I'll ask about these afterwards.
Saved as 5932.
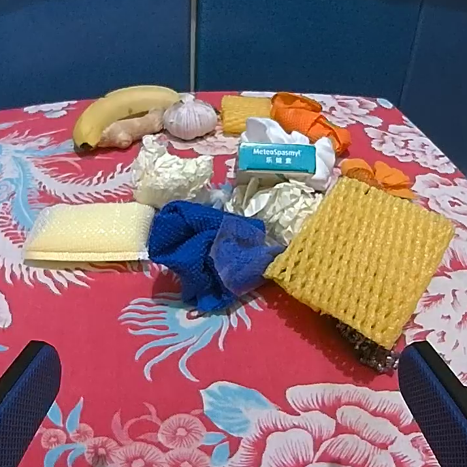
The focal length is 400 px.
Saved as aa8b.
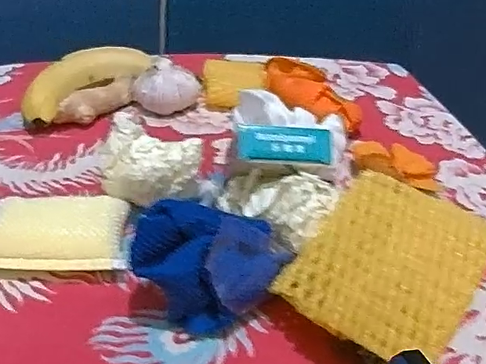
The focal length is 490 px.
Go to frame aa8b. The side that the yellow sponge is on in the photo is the right.
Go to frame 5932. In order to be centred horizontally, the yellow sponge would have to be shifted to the left.
